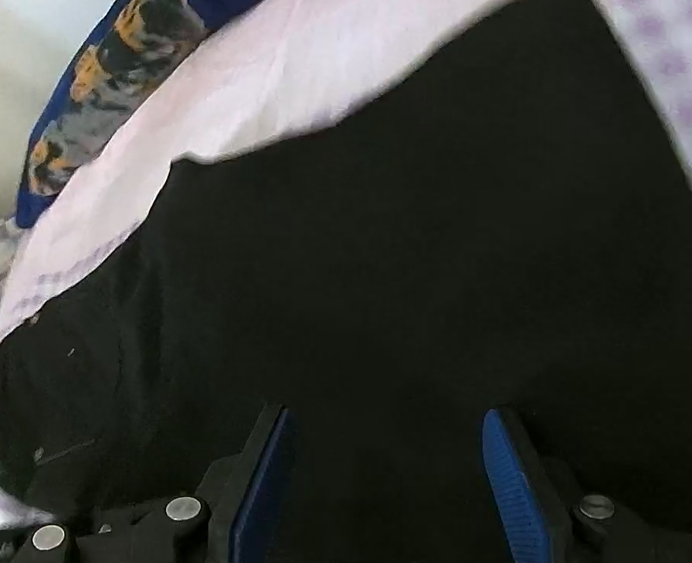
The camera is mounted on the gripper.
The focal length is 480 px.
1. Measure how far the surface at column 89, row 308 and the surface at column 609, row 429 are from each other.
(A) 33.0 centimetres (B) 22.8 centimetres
A
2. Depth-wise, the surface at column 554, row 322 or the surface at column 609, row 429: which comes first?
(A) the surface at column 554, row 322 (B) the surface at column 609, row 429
B
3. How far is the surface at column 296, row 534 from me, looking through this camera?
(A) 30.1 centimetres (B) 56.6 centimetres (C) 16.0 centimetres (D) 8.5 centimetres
C
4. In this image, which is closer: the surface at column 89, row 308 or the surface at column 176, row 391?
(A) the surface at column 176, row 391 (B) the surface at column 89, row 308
A
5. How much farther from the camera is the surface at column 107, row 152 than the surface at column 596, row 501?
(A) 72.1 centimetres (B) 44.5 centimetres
B
